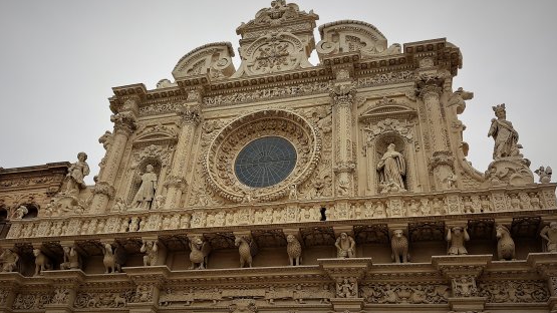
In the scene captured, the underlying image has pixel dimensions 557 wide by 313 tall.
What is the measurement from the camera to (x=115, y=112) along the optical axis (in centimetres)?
1787

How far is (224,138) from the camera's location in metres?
15.6

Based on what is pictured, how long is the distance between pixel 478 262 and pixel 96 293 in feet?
30.2

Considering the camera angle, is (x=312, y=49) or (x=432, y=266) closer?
(x=432, y=266)

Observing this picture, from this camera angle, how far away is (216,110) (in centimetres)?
1639

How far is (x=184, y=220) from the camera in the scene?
12.5 metres

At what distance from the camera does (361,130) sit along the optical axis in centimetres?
1434

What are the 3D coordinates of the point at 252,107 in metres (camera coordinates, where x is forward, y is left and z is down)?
(16.00, 0.86, -1.60)

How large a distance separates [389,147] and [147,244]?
6938mm

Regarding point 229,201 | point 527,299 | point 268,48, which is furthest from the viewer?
point 268,48

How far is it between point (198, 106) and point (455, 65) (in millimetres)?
8245

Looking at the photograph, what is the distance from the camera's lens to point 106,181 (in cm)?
1521

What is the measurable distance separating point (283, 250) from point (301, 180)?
238 centimetres

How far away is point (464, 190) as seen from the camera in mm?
11024

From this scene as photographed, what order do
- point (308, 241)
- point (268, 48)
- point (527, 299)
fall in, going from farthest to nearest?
point (268, 48) → point (308, 241) → point (527, 299)

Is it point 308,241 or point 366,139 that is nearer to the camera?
point 308,241

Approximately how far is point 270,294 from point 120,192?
6.66 meters

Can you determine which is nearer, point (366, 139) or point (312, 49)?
point (366, 139)

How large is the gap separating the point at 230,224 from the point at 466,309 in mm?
5557

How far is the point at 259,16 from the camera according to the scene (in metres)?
18.4

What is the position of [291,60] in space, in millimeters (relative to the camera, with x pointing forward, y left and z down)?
(16803, -448, -3307)

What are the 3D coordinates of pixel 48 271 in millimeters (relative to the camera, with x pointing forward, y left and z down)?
(12632, 6015, 3007)

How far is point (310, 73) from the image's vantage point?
52.3 ft
